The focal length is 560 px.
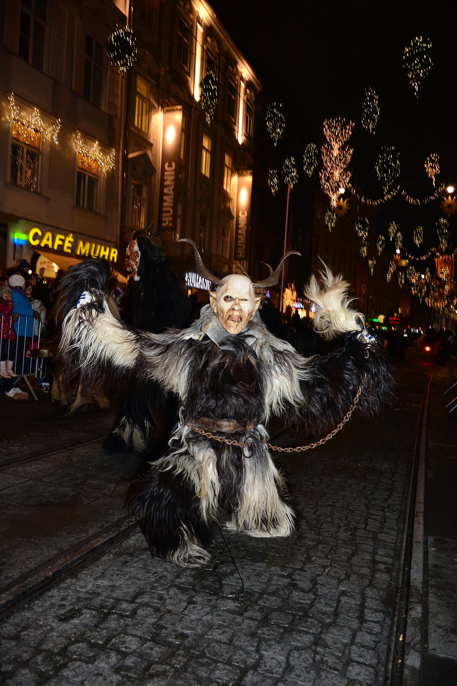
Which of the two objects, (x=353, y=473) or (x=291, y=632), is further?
(x=353, y=473)

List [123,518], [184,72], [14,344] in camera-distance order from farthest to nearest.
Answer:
[184,72] > [14,344] > [123,518]

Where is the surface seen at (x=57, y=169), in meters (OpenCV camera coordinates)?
(-4.81, -4.88, 15.67)

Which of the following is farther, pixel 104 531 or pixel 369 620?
pixel 104 531

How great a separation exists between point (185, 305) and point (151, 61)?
17.0 meters

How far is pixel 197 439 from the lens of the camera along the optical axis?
11.7ft

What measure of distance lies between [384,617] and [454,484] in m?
3.07

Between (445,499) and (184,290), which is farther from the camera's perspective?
(184,290)

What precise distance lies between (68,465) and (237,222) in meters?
25.2

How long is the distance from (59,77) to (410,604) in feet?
53.4

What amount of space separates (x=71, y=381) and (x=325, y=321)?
1.85 meters

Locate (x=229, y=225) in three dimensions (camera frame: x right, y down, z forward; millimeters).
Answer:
(49, -6031, 28562)

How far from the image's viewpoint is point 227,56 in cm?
2667

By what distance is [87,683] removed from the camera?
2.31 meters

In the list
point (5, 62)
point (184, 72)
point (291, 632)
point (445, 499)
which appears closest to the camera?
point (291, 632)

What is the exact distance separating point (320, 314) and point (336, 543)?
165 centimetres

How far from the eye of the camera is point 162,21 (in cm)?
2034

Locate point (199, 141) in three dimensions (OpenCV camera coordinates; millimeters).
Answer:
(-1263, -8710, 24203)

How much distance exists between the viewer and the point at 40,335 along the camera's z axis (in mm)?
10180

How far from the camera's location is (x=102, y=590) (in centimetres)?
306

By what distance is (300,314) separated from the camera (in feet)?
122

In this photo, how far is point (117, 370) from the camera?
369cm

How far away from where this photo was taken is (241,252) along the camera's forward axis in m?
29.2
